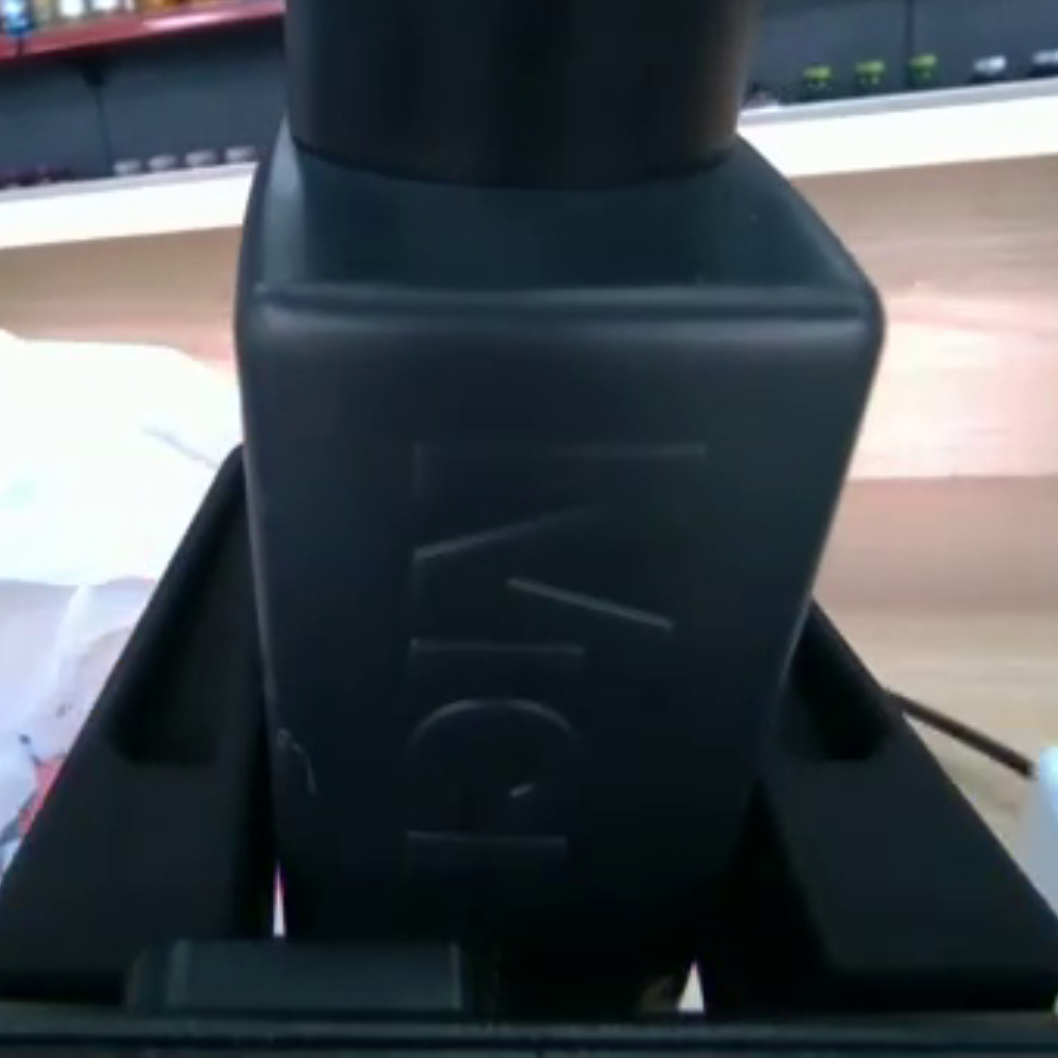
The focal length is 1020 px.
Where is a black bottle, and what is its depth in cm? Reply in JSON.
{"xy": [561, 322], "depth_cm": 5.4}
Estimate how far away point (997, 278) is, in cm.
41.6
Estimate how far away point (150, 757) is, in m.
0.081
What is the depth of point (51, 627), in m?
0.347
